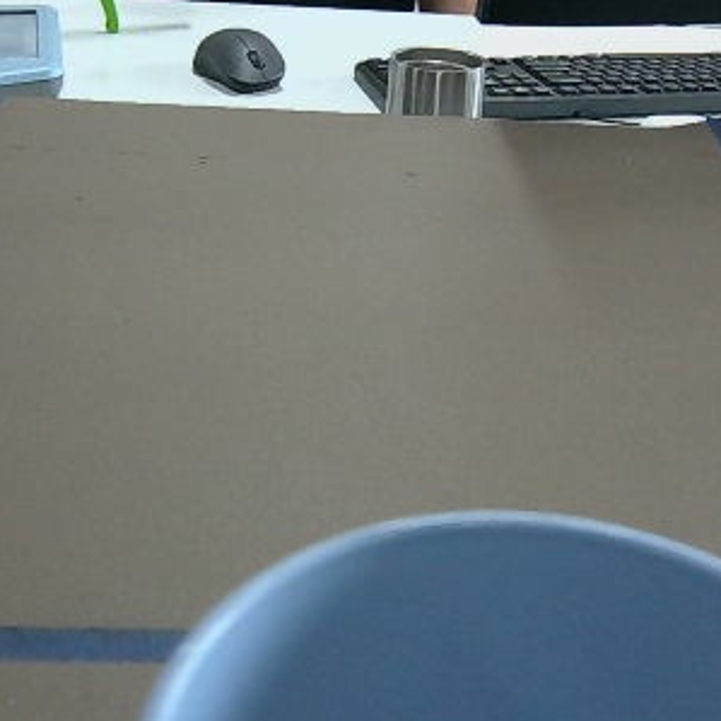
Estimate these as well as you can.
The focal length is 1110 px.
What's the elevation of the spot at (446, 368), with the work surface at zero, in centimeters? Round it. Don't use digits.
zero centimetres
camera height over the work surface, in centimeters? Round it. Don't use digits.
twenty centimetres
